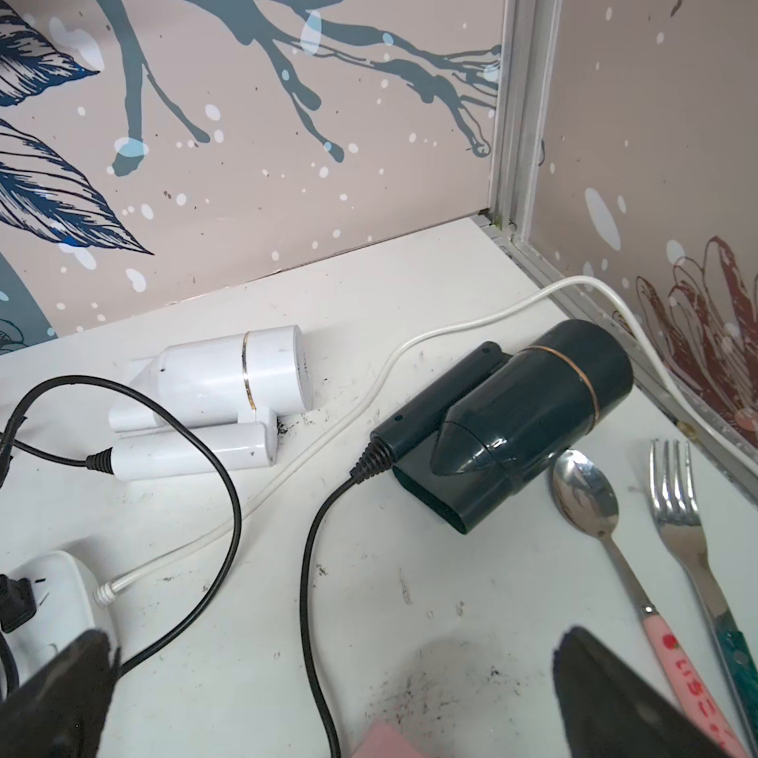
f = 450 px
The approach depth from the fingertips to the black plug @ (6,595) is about 12.2 centimetres.
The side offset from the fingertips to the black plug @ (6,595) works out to 19.3 centimetres left.
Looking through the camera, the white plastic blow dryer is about 33.8 centimetres away.
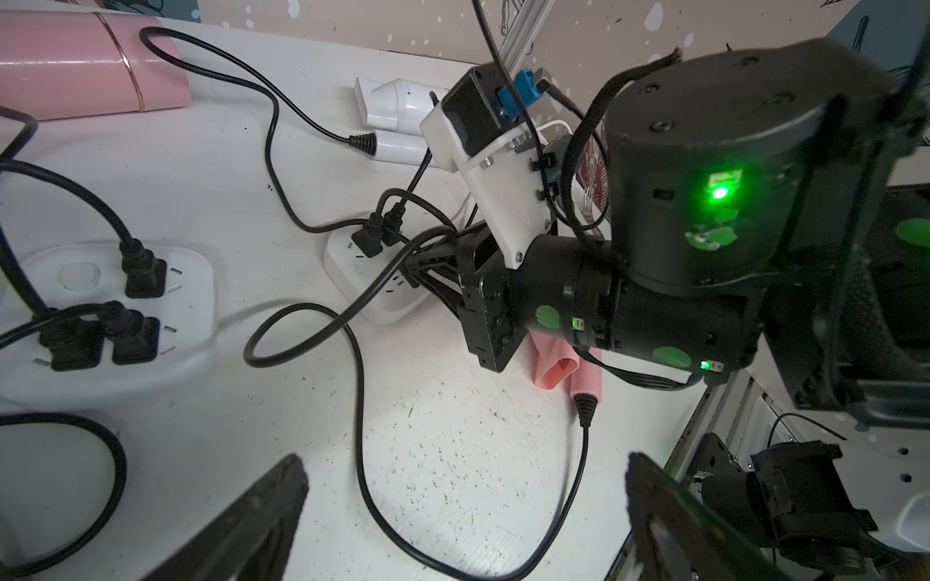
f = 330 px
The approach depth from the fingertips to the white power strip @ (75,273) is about 12.2 centimetres.
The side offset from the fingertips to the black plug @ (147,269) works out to 19.7 centimetres left.
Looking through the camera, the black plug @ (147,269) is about 20.3 centimetres away.
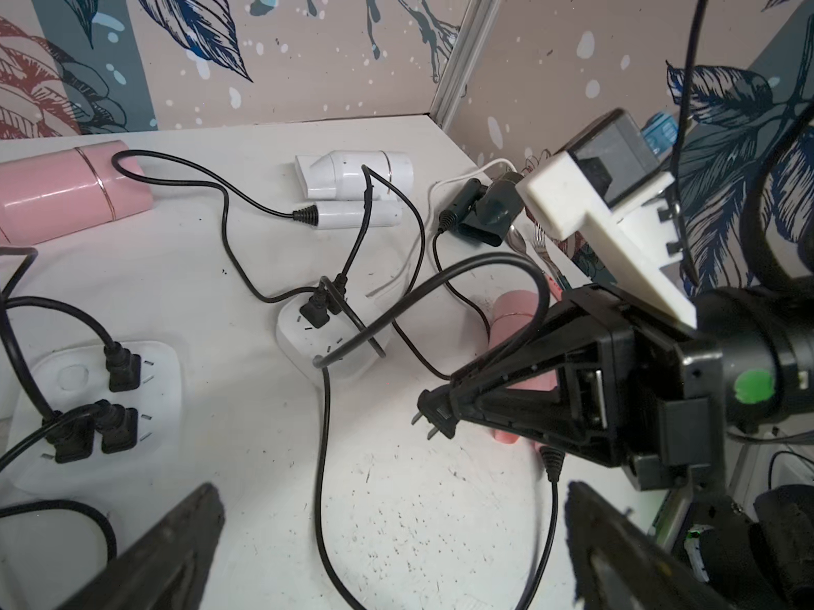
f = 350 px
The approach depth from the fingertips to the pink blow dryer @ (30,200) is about 23.8 centimetres.
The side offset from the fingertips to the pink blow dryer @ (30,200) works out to 30.7 centimetres left.
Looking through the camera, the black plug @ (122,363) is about 24.6 centimetres away.
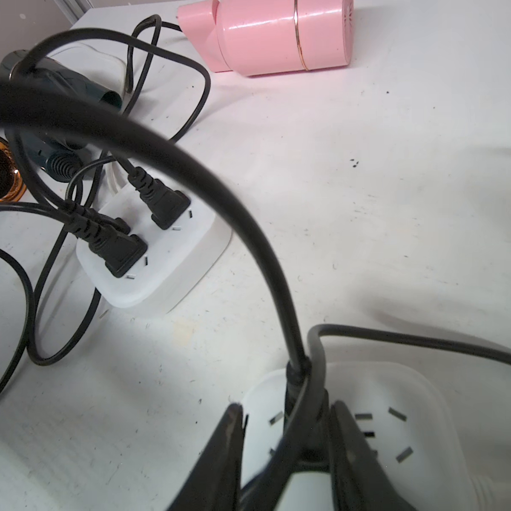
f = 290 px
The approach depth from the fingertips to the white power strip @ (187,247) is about 10.7 centimetres.
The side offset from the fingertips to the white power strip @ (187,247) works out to 6.6 centimetres left.
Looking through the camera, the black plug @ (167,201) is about 19.2 centimetres away.
